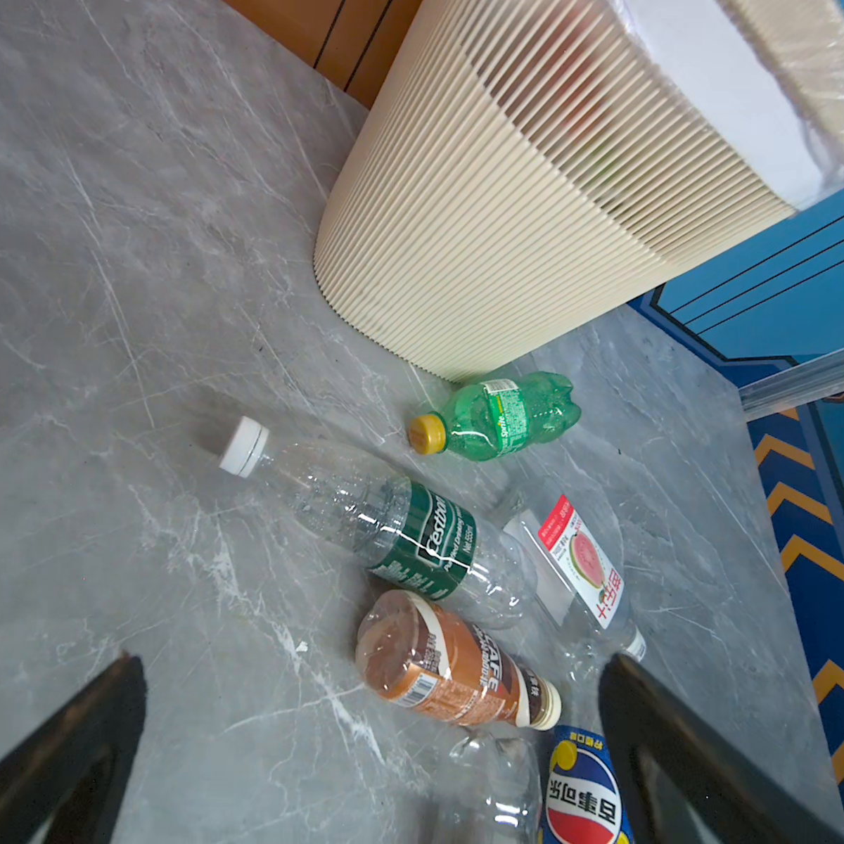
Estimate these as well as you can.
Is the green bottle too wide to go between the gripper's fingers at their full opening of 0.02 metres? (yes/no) yes
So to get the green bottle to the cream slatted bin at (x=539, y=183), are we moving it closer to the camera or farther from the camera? closer
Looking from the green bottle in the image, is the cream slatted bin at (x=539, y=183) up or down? up
